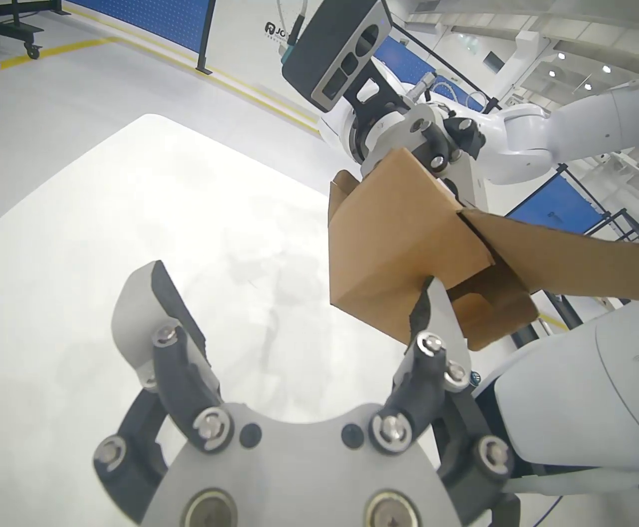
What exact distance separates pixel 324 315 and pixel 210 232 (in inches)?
8.47

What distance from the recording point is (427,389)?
67 millimetres

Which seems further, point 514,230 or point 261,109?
point 261,109

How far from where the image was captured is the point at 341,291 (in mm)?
131

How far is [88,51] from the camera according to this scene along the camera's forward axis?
5.617 ft

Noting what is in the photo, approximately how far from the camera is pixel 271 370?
279 millimetres

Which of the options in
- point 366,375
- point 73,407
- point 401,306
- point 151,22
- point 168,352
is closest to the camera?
point 168,352

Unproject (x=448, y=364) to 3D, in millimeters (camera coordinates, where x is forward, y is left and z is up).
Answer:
(80, -49, -33)

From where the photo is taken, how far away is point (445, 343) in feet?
0.28

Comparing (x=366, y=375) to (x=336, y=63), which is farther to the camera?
(x=366, y=375)

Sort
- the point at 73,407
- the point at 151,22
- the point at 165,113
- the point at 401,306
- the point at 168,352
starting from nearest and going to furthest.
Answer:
the point at 168,352 → the point at 401,306 → the point at 73,407 → the point at 165,113 → the point at 151,22

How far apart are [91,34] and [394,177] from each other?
11.326ft

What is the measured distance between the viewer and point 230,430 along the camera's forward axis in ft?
0.18

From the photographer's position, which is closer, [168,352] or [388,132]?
[168,352]

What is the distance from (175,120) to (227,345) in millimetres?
1958

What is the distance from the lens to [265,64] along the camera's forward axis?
236.4 centimetres

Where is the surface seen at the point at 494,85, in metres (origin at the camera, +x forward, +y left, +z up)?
(3.955, -3.381, 3.264)

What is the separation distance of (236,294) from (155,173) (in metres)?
0.25

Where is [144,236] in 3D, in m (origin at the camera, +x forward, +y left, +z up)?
(0.305, 0.211, 0.041)

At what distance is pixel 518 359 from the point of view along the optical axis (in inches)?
16.18

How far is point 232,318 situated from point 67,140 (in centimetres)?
154.4

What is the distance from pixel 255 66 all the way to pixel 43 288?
3.04m

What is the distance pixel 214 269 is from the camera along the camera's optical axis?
32.7 centimetres
